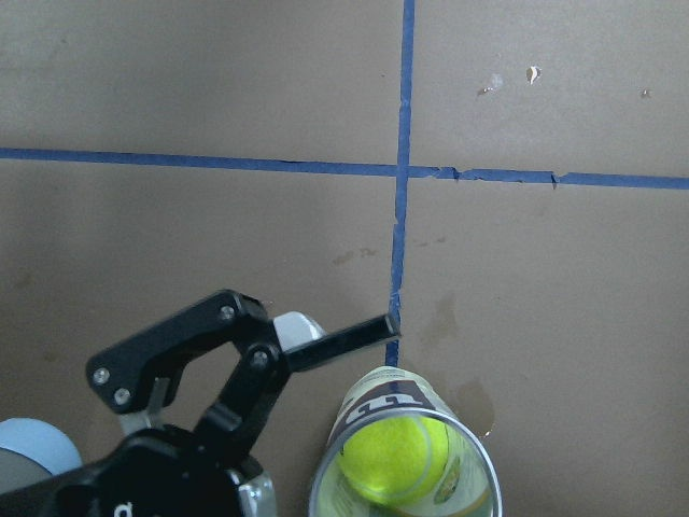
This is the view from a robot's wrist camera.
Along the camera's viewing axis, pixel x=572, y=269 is 41 centimetres out.
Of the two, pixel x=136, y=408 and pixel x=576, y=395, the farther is pixel x=576, y=395.
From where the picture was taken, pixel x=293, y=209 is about 43 centimetres away.
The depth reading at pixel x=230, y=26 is 46 centimetres.
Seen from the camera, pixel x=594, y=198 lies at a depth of 41 centimetres.
